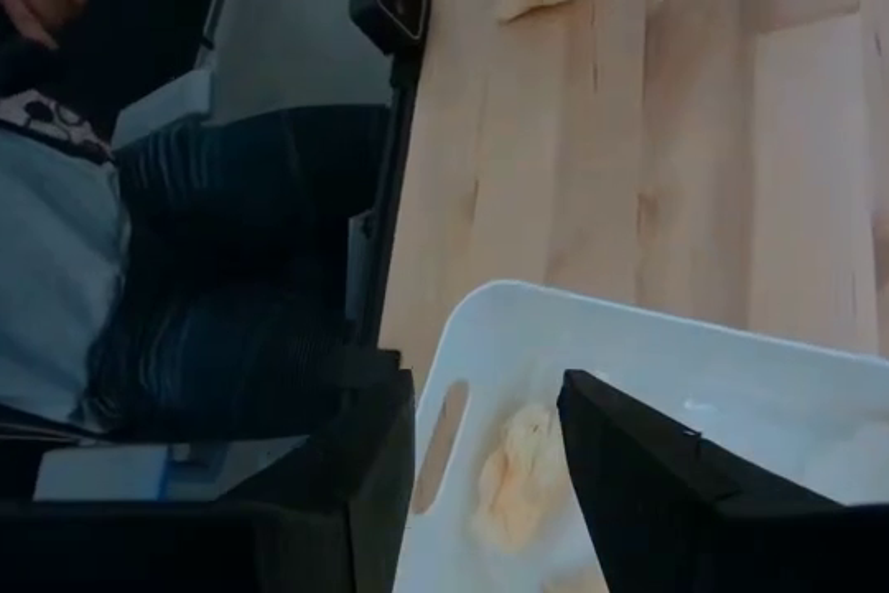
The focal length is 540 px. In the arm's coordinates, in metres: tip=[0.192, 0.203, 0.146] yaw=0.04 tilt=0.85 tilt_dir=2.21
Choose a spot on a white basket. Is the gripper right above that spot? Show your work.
White basket: at (776, 396)
Spot straight below the gripper: (660, 433)
Error right in the picture ≈ 0.047 m
Error up in the picture ≈ 0.013 m
Picture right, in the arm's axes = (cos(yaw), sin(yaw)) = (cos(0.04), sin(0.04)) = (0.999, 0.040)
Picture up, in the arm's axes = (-sin(yaw), cos(yaw)) = (-0.040, 0.999)
Move = error right × picture right + error up × picture up = 0.047 × (0.999, 0.040) + 0.013 × (-0.040, 0.999) = (0.046, 0.015) m
Target = tip + move = (0.192, 0.203) + (0.046, 0.015) = (0.238, 0.218) m
Length of the move = √(0.046² + 0.015²) = 0.048 m
Lined up (within 0.02 m)? 0.048 ≥ 0.02, so no
